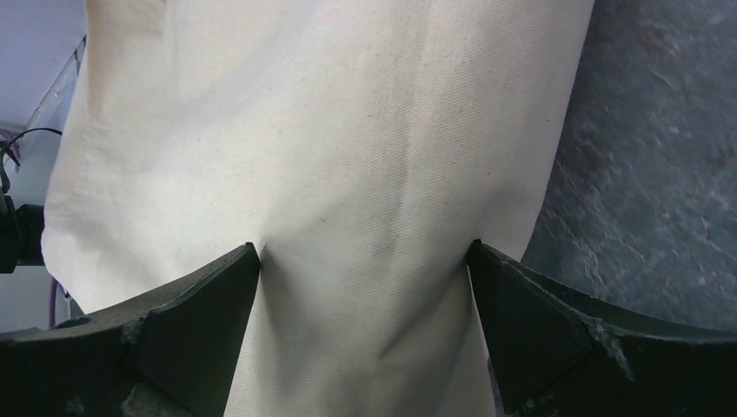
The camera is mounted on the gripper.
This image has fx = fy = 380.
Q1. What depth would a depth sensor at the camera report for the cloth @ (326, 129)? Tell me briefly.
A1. From the lens, the cloth is about 14.2 centimeters away.

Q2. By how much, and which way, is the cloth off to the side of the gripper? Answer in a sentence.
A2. The lateral offset of the cloth from the gripper fingertips is 1.4 centimeters left.

